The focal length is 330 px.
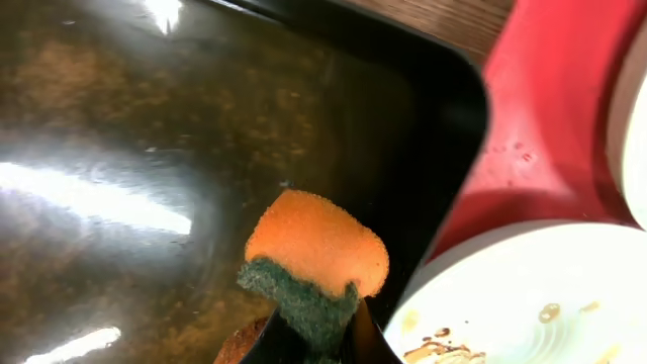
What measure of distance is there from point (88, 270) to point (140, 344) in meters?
0.05

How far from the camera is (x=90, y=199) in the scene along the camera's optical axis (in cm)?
13.6

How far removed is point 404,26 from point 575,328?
213 mm

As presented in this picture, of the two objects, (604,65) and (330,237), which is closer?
(330,237)

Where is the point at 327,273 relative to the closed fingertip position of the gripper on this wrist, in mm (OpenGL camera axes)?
(2, 13, 19)

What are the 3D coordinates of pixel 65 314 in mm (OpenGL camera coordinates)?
(-125, -64, -156)

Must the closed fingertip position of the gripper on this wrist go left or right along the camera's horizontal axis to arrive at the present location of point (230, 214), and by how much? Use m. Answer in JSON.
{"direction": "left", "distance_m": 0.040}

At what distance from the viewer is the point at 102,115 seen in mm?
123

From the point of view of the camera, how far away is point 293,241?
0.08 m

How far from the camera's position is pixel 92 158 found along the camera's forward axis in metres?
0.13

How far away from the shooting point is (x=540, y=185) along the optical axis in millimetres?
155

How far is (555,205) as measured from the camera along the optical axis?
0.16m

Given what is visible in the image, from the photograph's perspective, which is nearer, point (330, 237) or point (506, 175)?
point (330, 237)

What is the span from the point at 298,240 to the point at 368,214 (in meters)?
0.07

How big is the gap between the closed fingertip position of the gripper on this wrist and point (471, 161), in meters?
0.06

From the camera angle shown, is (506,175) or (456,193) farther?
(506,175)

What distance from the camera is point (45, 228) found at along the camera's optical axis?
0.14 metres

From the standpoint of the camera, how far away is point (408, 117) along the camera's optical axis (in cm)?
13.3

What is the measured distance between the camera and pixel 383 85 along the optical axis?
12.9 centimetres

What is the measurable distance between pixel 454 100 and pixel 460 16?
0.04 meters

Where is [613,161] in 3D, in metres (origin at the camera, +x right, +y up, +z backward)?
(0.125, 0.009, -0.141)

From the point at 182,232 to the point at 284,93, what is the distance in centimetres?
7.6

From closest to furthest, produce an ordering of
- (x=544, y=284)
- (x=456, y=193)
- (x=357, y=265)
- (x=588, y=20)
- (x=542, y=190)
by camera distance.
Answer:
1. (x=357, y=265)
2. (x=456, y=193)
3. (x=588, y=20)
4. (x=542, y=190)
5. (x=544, y=284)

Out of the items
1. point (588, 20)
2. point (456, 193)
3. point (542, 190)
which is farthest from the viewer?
point (542, 190)

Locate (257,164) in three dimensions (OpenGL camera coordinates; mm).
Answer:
(-28, 8, -137)

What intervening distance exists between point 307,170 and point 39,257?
0.409 ft

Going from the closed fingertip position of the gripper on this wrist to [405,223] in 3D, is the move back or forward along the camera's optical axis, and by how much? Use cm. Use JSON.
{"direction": "forward", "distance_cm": 3.3}
